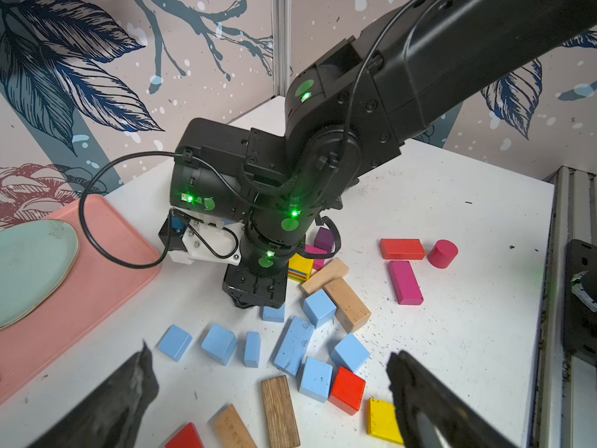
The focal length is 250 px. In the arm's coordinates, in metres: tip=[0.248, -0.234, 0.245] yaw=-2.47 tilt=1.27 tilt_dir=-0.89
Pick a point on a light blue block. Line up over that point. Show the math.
Light blue block: at (293, 347)
Where the gripper would land: (279, 444)
Error right in the image ≈ 0.021 m
Error up in the image ≈ 0.083 m
Image right, in the arm's axes = (cos(yaw), sin(yaw)) = (cos(-2.47), sin(-2.47)) = (-0.783, -0.622)
Image up, in the arm's axes = (-sin(yaw), cos(yaw)) = (0.622, -0.783)
Move = error right * image right + error up * image up = 0.021 * (-0.783, -0.622) + 0.083 * (0.622, -0.783) = (0.035, -0.078) m
Goal = tip + move = (0.248, -0.234) + (0.035, -0.078) = (0.283, -0.312) m
Distance to move = sqrt(0.035^2 + (-0.078)^2) = 0.085 m
Lined up already (within 0.02 m)? 0.085 >= 0.02, so no
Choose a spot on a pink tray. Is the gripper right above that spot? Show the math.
Pink tray: at (99, 285)
Where the gripper would land: (279, 444)
Error right in the image ≈ -0.269 m
Error up in the image ≈ 0.176 m
Image right, in the arm's axes = (cos(yaw), sin(yaw)) = (cos(-2.47), sin(-2.47)) = (-0.783, -0.622)
Image up, in the arm's axes = (-sin(yaw), cos(yaw)) = (0.622, -0.783)
Move = error right * image right + error up * image up = -0.269 * (-0.783, -0.622) + 0.176 * (0.622, -0.783) = (0.320, 0.030) m
Goal = tip + move = (0.248, -0.234) + (0.320, 0.030) = (0.568, -0.204) m
Distance to move = sqrt(0.320^2 + 0.030^2) = 0.321 m
Lined up (within 0.02 m)? 0.321 >= 0.02, so no
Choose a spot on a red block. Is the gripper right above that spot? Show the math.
Red block: at (348, 388)
Where the gripper would land: (279, 444)
Error right in the image ≈ 0.075 m
Error up in the image ≈ 0.039 m
Image right, in the arm's axes = (cos(yaw), sin(yaw)) = (cos(-2.47), sin(-2.47)) = (-0.783, -0.622)
Image up, in the arm's axes = (-sin(yaw), cos(yaw)) = (0.622, -0.783)
Move = error right * image right + error up * image up = 0.075 * (-0.783, -0.622) + 0.039 * (0.622, -0.783) = (-0.034, -0.077) m
Goal = tip + move = (0.248, -0.234) + (-0.034, -0.077) = (0.214, -0.311) m
Distance to move = sqrt((-0.034)^2 + (-0.077)^2) = 0.084 m
Lined up (within 0.02 m)? 0.084 >= 0.02, so no
